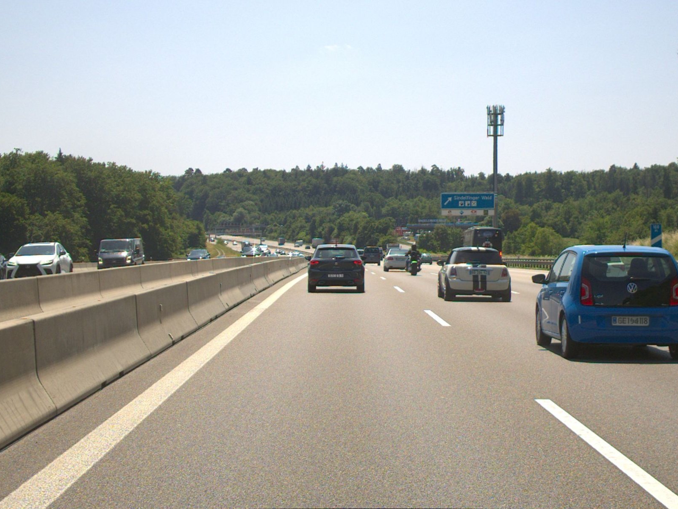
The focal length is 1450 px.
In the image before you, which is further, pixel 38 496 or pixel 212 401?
pixel 212 401

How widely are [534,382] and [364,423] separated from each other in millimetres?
3964

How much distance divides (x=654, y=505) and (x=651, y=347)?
886 centimetres

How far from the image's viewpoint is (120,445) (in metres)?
10.6

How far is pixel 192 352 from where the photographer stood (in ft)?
63.1

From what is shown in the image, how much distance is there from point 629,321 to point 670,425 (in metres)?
5.04

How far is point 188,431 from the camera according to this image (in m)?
11.5

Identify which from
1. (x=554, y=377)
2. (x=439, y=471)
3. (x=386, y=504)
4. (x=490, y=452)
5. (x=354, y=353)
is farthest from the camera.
(x=354, y=353)

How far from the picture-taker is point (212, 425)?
1181 cm

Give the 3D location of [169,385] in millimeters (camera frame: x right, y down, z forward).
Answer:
(-1748, 1335, 14974)

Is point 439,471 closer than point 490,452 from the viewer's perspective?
Yes

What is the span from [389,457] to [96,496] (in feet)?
7.91

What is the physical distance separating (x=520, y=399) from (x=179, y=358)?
235 inches

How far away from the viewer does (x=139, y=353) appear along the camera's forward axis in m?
16.6

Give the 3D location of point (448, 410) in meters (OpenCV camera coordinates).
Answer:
(0.97, 1.38, 12.88)

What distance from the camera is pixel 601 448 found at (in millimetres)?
10567

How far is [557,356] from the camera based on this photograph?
18893 millimetres

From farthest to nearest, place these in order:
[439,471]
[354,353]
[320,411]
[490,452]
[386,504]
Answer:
1. [354,353]
2. [320,411]
3. [490,452]
4. [439,471]
5. [386,504]

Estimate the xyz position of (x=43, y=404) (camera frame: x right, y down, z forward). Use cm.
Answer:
(-234, 118, 1158)

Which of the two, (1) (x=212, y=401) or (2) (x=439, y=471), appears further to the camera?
(1) (x=212, y=401)

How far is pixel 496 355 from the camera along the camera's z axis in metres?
18.8

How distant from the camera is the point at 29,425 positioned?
10807 mm

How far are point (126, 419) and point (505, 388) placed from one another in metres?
4.36
